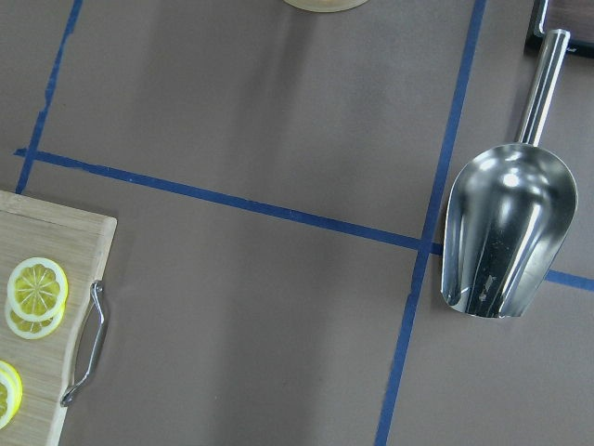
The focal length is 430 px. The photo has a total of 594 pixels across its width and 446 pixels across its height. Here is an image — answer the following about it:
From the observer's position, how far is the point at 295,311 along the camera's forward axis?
393 mm

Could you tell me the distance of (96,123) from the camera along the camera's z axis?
43.3 cm

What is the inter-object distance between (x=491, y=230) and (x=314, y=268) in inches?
6.09

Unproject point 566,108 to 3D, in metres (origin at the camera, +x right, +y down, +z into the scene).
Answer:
(0.243, -0.103, 0.388)

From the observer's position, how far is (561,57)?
358 mm

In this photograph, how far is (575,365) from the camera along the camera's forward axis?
14.35 inches

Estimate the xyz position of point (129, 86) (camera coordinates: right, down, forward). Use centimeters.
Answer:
(-17.1, -13.6, 43.4)

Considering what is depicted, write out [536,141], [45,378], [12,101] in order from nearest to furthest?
[536,141], [45,378], [12,101]

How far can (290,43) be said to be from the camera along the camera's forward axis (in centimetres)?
42.1

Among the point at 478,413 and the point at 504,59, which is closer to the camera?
the point at 478,413

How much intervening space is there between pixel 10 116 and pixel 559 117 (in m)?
0.538

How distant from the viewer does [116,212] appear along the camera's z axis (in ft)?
1.380

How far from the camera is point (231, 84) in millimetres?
423

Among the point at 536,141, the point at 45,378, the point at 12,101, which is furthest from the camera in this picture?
the point at 12,101

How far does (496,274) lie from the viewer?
0.356 meters

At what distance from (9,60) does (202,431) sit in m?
0.426

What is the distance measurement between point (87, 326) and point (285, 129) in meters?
0.266

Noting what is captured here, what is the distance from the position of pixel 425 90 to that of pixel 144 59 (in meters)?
0.281

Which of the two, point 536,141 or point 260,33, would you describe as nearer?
point 536,141

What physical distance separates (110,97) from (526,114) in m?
0.391

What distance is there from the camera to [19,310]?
39.8 centimetres

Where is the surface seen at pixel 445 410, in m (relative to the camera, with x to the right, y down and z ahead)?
(0.128, 0.163, 0.371)

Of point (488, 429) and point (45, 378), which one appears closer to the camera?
point (488, 429)
